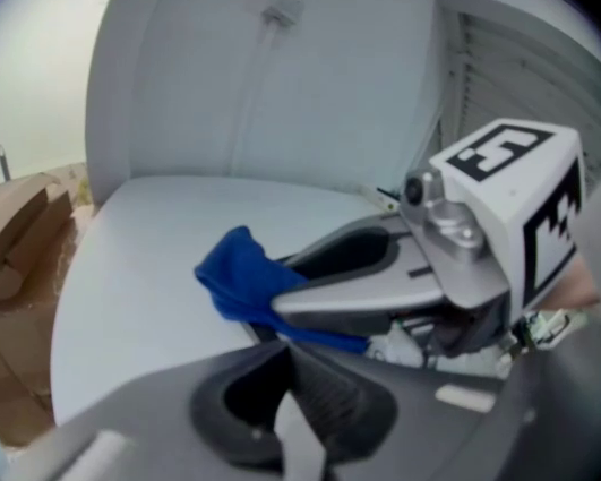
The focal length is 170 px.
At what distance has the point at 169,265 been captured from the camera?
0.14m

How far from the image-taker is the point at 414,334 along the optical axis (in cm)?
10.2

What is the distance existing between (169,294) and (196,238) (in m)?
0.09

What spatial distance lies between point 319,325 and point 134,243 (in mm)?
209

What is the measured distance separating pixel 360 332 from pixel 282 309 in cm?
4.7

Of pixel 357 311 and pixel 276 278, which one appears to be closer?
pixel 357 311

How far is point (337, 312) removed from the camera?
82mm

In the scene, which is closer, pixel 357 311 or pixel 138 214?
pixel 357 311

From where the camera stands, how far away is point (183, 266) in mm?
146

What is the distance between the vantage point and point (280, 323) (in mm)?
109

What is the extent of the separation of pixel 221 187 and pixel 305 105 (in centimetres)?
37.9

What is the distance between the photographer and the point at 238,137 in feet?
1.34

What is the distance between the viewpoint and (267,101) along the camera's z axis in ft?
1.30

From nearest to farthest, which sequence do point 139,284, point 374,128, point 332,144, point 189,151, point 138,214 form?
point 139,284, point 138,214, point 189,151, point 332,144, point 374,128

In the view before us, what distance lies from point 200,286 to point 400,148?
1.49 meters

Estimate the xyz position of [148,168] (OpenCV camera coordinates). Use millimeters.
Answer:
(-335, -173, 290)

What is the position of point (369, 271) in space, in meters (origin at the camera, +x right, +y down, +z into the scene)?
(0.038, 0.016, 0.089)

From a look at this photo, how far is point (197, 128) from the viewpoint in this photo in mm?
325

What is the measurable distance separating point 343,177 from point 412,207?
2.546 ft

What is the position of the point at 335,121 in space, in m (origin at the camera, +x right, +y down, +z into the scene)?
(0.136, -0.445, 0.578)

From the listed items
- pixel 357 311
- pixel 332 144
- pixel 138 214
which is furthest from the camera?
pixel 332 144

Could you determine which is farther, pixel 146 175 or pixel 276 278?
pixel 146 175

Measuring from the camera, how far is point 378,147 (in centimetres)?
89.0
